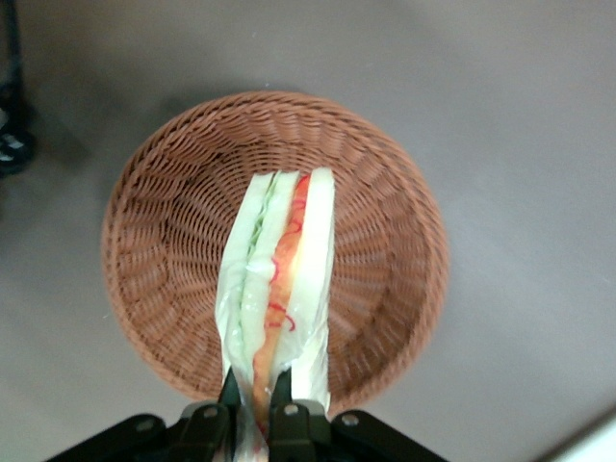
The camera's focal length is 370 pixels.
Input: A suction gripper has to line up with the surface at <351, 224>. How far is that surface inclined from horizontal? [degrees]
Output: 5
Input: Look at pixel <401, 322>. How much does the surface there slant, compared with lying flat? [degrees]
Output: 60
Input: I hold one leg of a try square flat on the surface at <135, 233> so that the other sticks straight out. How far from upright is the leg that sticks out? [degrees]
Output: 56
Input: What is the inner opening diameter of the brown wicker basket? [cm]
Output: 27
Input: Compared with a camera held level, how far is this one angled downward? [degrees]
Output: 77
